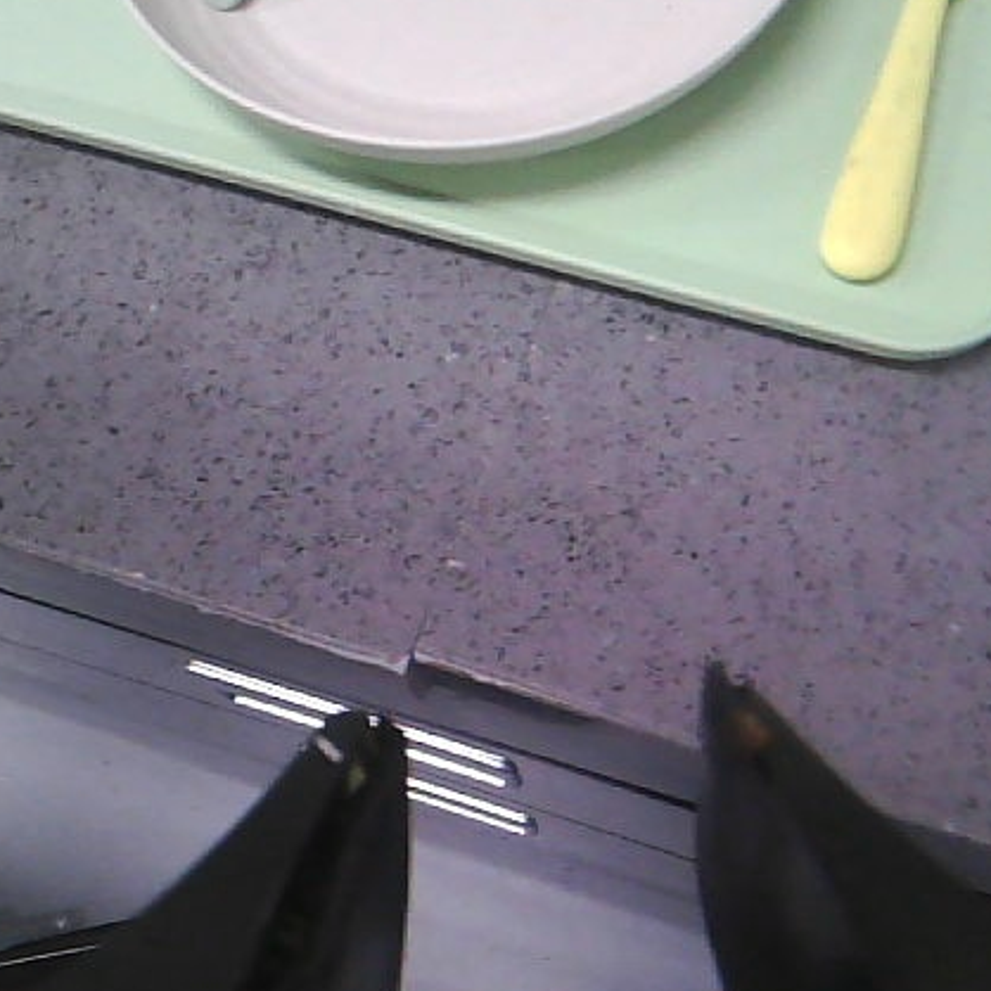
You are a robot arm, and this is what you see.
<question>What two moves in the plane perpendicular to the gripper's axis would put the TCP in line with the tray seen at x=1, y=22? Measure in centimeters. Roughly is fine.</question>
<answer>17 centimeters left / 7 centimeters up</answer>
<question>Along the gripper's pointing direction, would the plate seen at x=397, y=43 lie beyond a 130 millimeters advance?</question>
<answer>yes</answer>
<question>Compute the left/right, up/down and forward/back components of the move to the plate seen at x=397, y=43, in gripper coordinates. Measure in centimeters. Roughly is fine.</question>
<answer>4 centimeters left / 7 centimeters up / 29 centimeters forward</answer>
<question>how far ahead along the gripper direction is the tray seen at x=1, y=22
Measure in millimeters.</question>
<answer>302 millimeters</answer>
